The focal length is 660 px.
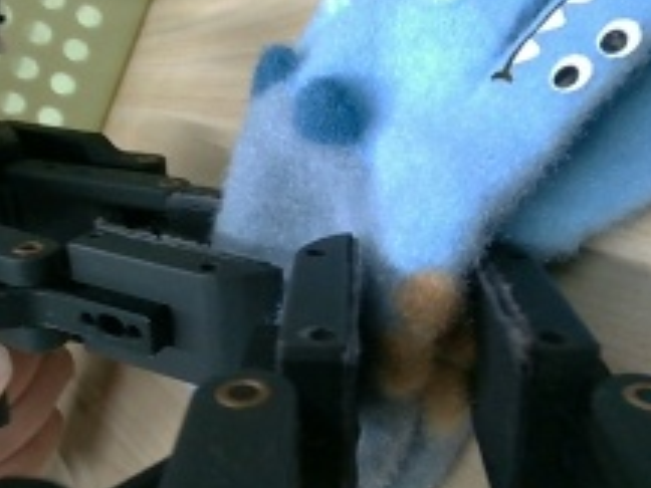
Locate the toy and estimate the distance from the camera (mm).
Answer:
(489, 76), 88 mm

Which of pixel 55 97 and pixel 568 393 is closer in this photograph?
pixel 568 393

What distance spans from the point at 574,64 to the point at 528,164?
0.044ft

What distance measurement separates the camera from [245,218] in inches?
4.88

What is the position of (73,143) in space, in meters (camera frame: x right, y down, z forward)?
(-0.070, -0.028, 0.183)

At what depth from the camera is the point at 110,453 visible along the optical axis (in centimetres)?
20.9

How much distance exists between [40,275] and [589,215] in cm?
9.4

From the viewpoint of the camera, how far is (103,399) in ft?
0.73

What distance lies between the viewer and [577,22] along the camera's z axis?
0.08 m

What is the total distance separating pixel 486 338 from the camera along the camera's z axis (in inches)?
3.17

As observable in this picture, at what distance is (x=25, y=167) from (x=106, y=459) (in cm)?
9.8

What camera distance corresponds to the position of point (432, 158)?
0.295ft

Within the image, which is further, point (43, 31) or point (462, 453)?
point (43, 31)

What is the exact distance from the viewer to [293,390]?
0.216ft

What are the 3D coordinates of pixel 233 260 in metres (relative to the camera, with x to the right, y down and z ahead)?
(-0.015, 0.003, 0.109)

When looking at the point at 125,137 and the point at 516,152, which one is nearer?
the point at 516,152

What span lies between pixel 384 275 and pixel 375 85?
0.105ft

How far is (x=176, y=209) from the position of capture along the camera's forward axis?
0.15 m
